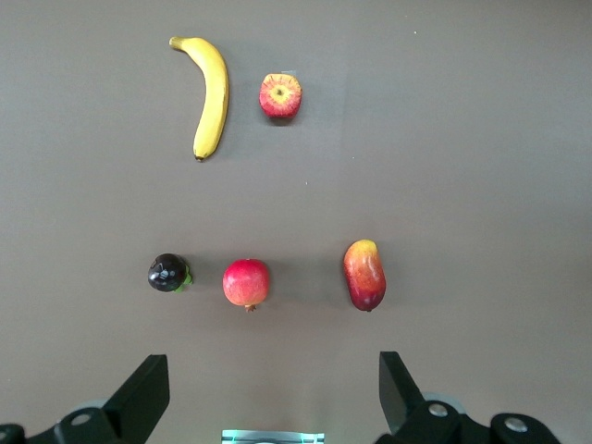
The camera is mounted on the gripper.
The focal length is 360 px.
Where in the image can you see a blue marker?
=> Blue marker not found.
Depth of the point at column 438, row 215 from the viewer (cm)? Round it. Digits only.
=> 62
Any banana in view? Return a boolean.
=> True
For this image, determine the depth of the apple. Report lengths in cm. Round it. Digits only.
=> 53
